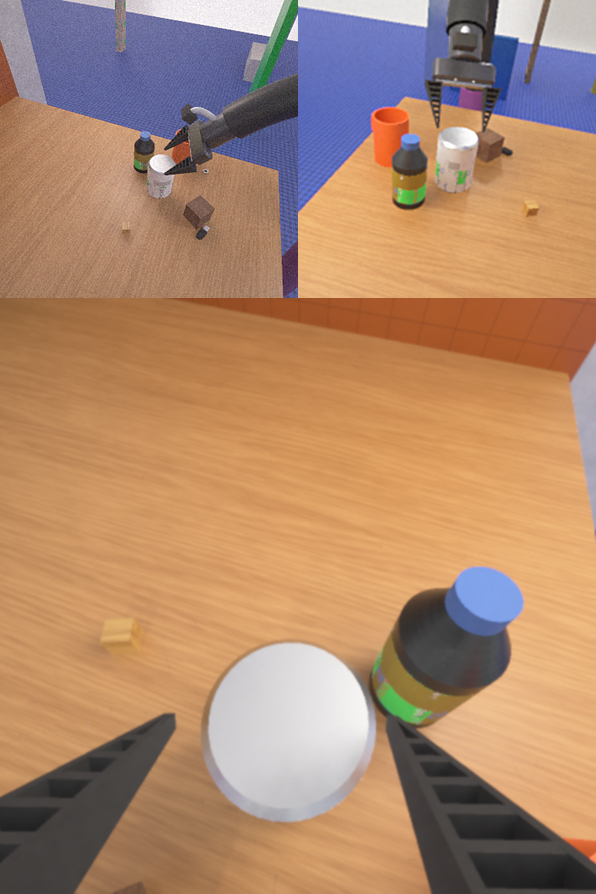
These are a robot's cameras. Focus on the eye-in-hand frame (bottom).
How much do the fingers need to go left or right to get in line with the block near (122, 636)? Roughly is fine. Don't use digits.
one hundred thirty-three millimetres to the left
The block near (122, 636) — how far ahead of the fingertips along the approach axis? Roughly is fine. Don't use digits.
one hundred twenty-four millimetres
Find the gripper displacement, left-right and up-down in the camera view, that aligns it with the can. Roughly is fine. Don't use digits.
two millimetres to the right and eight millimetres down
